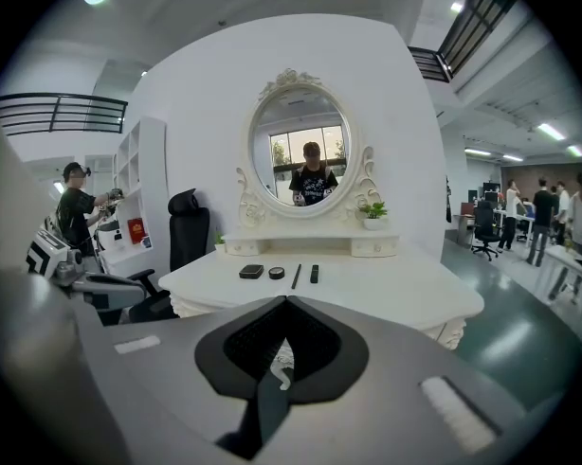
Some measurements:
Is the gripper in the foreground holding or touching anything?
A pale, shiny patch is visible between the dark jaws, but it is unclear whether it is an object being held.

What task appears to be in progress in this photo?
Someone appears to be preparing to handle or arrange the small dark items on a white dressing table.

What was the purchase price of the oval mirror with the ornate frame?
The photo cannot show that.

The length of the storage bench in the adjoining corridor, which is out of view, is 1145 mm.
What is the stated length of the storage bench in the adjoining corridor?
The stated length of the storage bench is 1145 mm.

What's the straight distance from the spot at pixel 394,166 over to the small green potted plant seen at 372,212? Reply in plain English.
Estimated: 22.8 centimetres.

